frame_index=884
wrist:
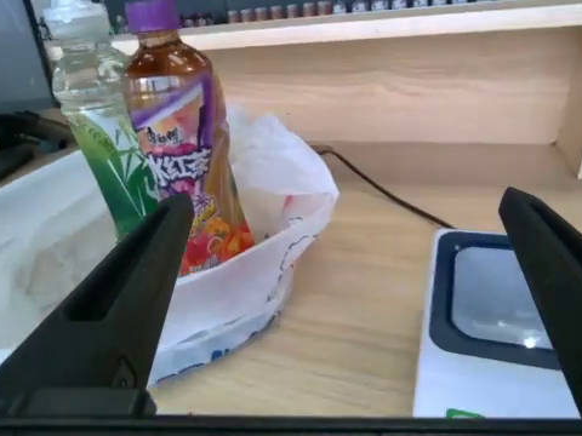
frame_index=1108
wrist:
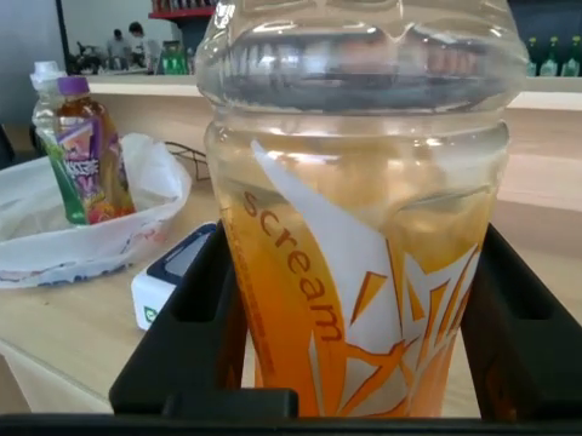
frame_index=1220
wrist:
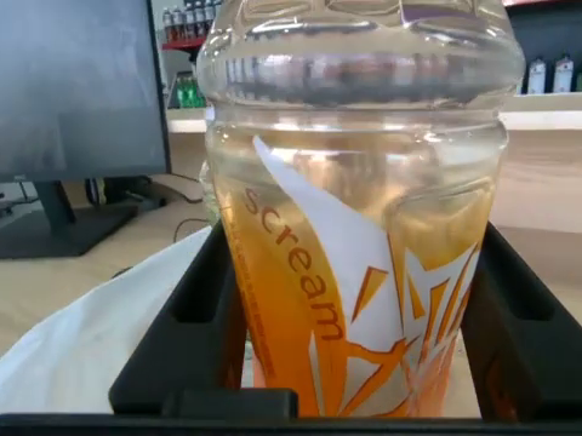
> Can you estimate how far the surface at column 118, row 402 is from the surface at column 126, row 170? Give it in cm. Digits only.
60.9
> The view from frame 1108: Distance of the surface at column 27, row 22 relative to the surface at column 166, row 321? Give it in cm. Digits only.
99.3
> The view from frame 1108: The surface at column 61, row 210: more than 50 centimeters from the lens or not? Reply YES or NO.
YES
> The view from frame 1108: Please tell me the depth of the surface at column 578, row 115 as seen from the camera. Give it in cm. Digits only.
45.8
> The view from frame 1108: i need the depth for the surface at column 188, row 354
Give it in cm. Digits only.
7.4
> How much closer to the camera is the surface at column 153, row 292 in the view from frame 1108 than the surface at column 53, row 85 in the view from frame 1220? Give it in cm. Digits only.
27.2
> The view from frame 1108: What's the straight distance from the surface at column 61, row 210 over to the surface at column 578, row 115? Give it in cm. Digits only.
75.8
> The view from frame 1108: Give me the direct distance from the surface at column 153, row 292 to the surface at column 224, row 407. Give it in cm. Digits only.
31.2
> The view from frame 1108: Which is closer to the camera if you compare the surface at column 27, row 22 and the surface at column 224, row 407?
surface at column 224, row 407
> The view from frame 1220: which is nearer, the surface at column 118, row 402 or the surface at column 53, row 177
surface at column 118, row 402
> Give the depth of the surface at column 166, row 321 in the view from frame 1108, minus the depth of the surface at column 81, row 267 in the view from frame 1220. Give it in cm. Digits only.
-53.1
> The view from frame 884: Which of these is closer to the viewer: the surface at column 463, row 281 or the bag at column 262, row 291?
surface at column 463, row 281
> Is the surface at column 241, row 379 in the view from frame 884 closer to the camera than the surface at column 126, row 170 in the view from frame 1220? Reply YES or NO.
YES
